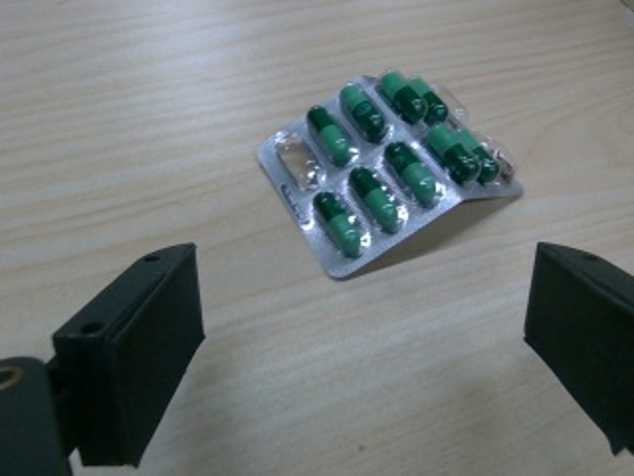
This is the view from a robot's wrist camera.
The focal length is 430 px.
Looking at this photo, what's the depth of the blister pack at (389, 169)?
[1] 5 inches [2] 8 inches [3] 14 inches
1
Say the depth of the spot at pixel (541, 304).
[1] 7 inches [2] 2 inches [3] 3 inches
3
Of the spot at pixel (82, 435) and the spot at pixel (119, 161), is the latter farther from the camera?
[1] No [2] Yes
2
Is the camera closer to the spot at pixel (432, 352) than to the spot at pixel (111, 356)?
[1] No [2] Yes
1
Compute the norm of the vector from the blister pack at (389, 169) to the spot at pixel (482, 437).
[1] 6 inches [2] 3 inches [3] 14 inches
2
Could you estimate how far the spot at pixel (321, 445) is from the camera?
[1] 7 inches [2] 4 inches
2
From this vantage point, how far off is the spot at pixel (482, 437)?
[1] 12 inches [2] 4 inches [3] 7 inches [4] 2 inches
2
Distance from the spot at pixel (119, 161) to the spot at pixel (432, 352)?
[1] 5 inches [2] 14 inches [3] 3 inches [4] 8 inches
1
